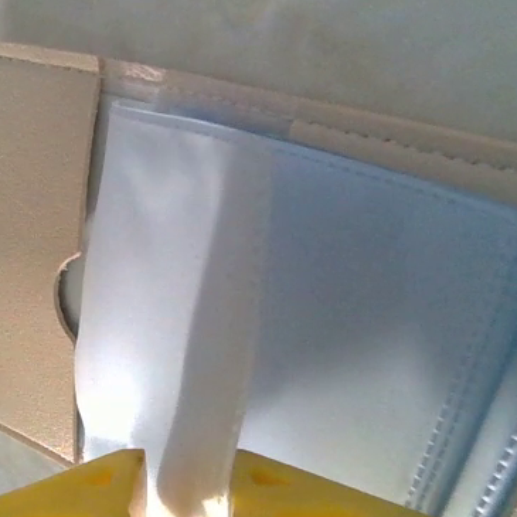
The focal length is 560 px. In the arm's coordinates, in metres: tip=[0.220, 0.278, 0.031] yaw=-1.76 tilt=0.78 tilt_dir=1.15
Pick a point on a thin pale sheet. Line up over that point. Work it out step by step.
Thin pale sheet: at (165, 275)
Going straight down, the gripper lands at: (228, 445)
Offset right in the picture ≈ -0.018 m
Offset up in the picture ≈ 0.028 m
Picture right, in the arm's axes = (cos(yaw), sin(yaw)) = (cos(-1.76), sin(-1.76)) = (-0.188, -0.982)
Picture up, in the arm's axes = (-sin(yaw), cos(yaw)) = (0.982, -0.188)
Move = offset right × picture right + offset up × picture up = -0.018 × (-0.188, -0.982) + 0.028 × (0.982, -0.188) = (0.031, 0.012) m
New position = tip + move = (0.220, 0.278) + (0.031, 0.012) = (0.251, 0.290) m
Distance to move = √(0.031² + 0.012²) = 0.033 m
Lined up already (within 0.02 m)? 0.033 ≥ 0.02, so no
